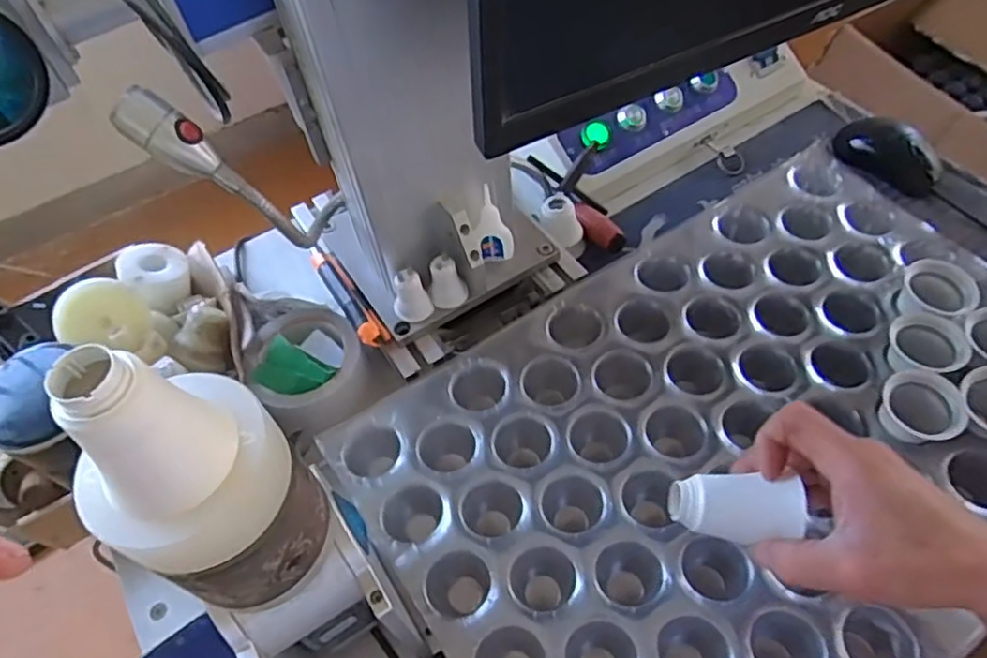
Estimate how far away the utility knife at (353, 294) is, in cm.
57.5
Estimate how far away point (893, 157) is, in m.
0.674
